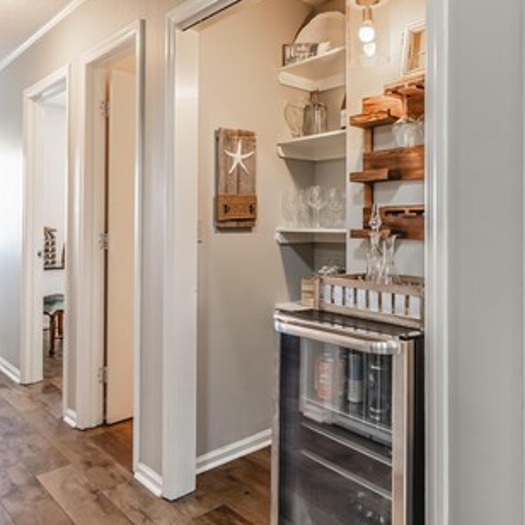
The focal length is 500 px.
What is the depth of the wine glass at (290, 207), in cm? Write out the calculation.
Opposite edges: (291, 188), (292, 227)
Real size ~ 23.4 cm
Size in pixels = sqrt((292 - 291)**2 + (227 - 188)**2) = 39 px
Depth = focal length * real size / size in pixels = 500 * 23.4 / 39 = 300.0 cm
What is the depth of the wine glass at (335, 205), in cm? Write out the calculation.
Opposite edges: (335, 187), (335, 227)
Real size ~ 22.6 cm
Size in pixels = 227 - 187 = 40 px
Depth = focal length * real size / size in pixels = 500 * 22.6 / 40 = 282.5 cm
